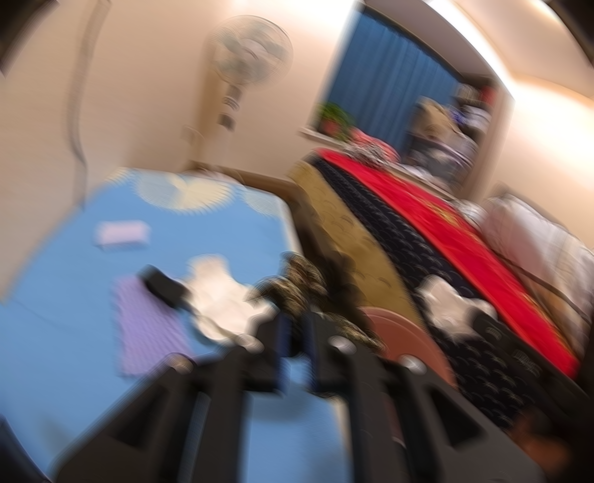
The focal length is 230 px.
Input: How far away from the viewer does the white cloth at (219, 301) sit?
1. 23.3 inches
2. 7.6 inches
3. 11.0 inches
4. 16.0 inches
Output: 3. 11.0 inches
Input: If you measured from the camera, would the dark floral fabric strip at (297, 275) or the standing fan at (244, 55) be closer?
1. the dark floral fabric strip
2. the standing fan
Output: 1. the dark floral fabric strip
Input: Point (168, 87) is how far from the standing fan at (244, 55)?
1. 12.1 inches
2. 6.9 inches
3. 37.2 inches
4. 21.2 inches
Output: 4. 21.2 inches
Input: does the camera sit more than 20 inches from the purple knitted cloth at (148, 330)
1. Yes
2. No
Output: 2. No
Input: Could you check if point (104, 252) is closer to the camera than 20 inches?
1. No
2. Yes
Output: 2. Yes
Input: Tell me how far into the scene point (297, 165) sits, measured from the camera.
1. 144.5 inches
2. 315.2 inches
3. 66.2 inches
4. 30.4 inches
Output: 3. 66.2 inches
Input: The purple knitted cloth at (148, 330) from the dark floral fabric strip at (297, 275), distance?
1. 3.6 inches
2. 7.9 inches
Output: 2. 7.9 inches
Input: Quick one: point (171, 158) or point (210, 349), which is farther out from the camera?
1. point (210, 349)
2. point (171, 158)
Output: 2. point (171, 158)
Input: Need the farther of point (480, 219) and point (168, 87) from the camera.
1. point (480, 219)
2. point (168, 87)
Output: 1. point (480, 219)
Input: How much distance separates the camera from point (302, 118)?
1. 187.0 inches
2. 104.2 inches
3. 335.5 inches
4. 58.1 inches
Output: 4. 58.1 inches
